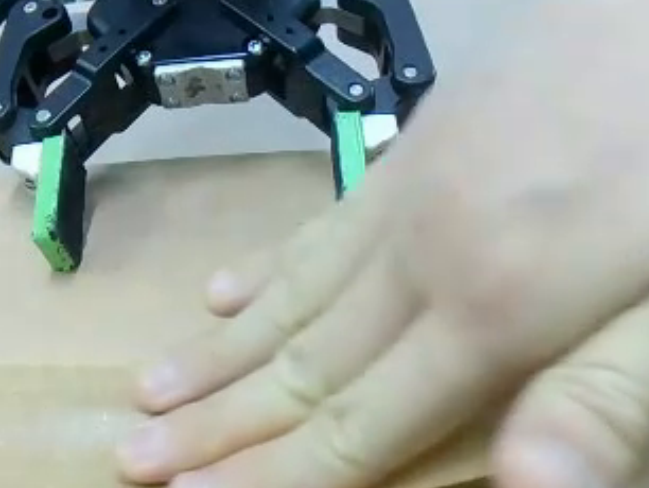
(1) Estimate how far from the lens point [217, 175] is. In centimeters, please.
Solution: Approximately 27.2 cm
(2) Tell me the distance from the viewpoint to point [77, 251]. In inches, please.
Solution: Approximately 9.3 in
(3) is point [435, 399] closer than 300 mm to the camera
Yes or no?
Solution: Yes
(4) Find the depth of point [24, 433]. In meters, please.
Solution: Approximately 0.185 m
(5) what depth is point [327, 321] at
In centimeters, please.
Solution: Approximately 15.9 cm
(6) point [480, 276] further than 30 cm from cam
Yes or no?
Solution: No
